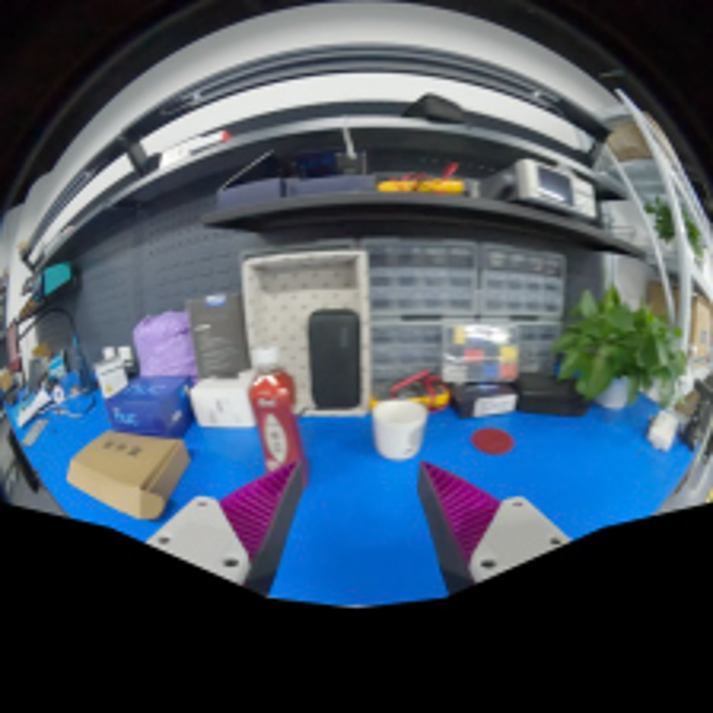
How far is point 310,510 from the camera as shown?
13.69 inches

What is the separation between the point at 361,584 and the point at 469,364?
515 mm

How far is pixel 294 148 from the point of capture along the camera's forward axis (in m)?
0.572

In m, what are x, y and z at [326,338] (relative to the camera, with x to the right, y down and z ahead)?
(-0.065, -0.032, 0.560)

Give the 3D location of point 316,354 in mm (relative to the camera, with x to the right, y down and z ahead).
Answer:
(-86, 0, 571)

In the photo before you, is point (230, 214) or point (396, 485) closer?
point (396, 485)

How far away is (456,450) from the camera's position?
46.6cm

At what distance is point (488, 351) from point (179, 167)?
0.948 m

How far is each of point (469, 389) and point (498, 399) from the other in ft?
0.234

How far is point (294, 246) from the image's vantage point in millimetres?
582

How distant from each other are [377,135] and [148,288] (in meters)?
0.925

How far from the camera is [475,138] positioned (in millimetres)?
469

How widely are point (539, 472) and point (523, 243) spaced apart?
0.695 m

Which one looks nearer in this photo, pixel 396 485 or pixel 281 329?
pixel 396 485

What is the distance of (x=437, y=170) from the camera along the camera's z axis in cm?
67.1

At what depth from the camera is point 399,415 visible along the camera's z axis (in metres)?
0.496

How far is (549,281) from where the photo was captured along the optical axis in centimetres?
59.9

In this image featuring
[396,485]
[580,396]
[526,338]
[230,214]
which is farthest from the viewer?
[526,338]

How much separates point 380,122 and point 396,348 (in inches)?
21.95

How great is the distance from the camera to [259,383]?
33.7 cm

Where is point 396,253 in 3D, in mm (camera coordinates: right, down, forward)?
(86, -230, 596)

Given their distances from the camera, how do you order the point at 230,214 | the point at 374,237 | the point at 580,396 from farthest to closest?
the point at 374,237 > the point at 580,396 > the point at 230,214

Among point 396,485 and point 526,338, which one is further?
point 526,338
